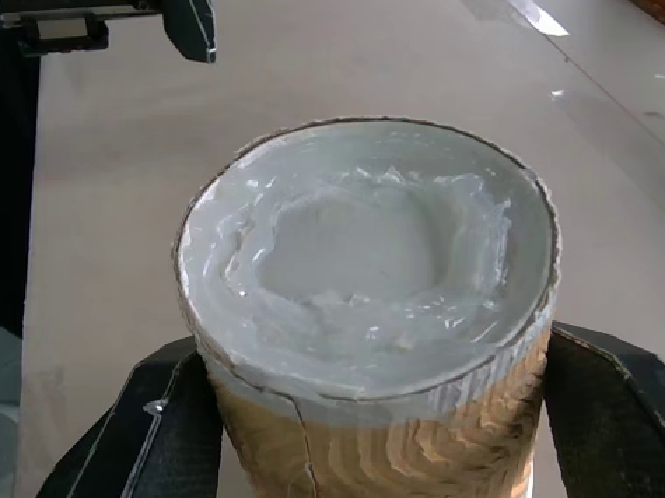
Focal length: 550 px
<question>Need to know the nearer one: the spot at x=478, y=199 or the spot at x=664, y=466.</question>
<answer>the spot at x=664, y=466</answer>
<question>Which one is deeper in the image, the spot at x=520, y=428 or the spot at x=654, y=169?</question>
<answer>the spot at x=654, y=169</answer>
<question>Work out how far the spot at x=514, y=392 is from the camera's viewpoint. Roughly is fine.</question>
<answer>3 inches</answer>
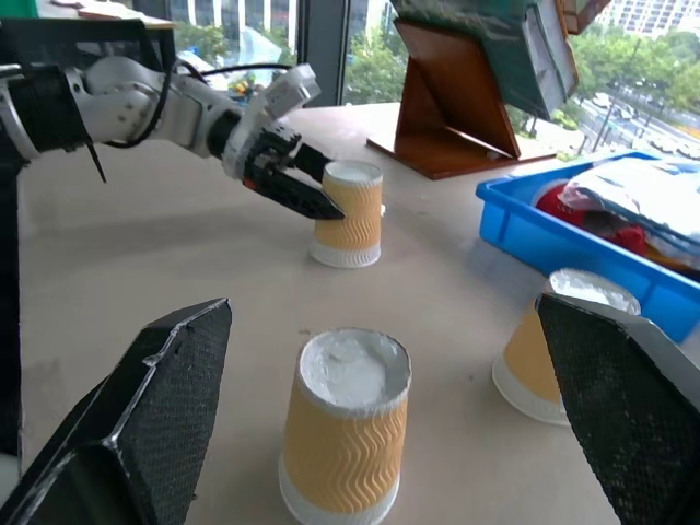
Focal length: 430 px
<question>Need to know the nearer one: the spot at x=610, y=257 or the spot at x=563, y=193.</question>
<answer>the spot at x=610, y=257</answer>
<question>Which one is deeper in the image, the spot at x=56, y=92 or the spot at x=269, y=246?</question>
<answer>the spot at x=269, y=246</answer>
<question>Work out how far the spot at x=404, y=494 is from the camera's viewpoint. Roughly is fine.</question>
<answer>9 inches</answer>
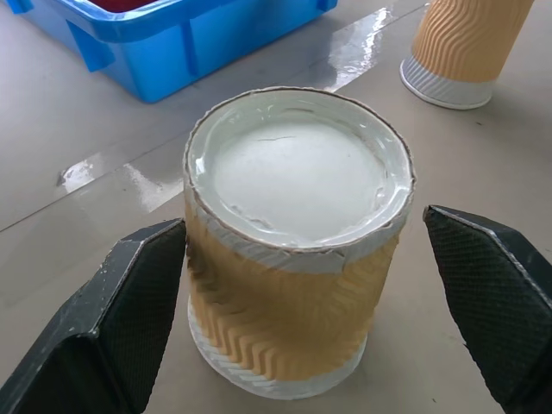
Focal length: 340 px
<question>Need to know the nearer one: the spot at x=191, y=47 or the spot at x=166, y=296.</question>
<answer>the spot at x=166, y=296</answer>
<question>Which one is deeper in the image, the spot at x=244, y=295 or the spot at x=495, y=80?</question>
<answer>the spot at x=495, y=80</answer>
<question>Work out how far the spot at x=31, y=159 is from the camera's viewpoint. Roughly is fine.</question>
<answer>7 inches</answer>
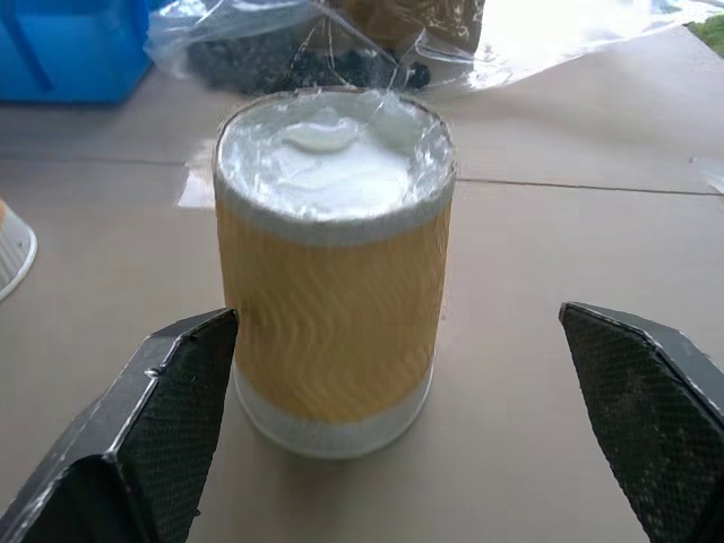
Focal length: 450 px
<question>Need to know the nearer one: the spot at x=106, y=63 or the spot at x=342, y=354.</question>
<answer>the spot at x=342, y=354</answer>
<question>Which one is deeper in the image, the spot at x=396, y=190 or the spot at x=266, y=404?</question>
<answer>the spot at x=266, y=404</answer>
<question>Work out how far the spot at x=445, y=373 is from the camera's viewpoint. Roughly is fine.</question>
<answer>6 inches</answer>
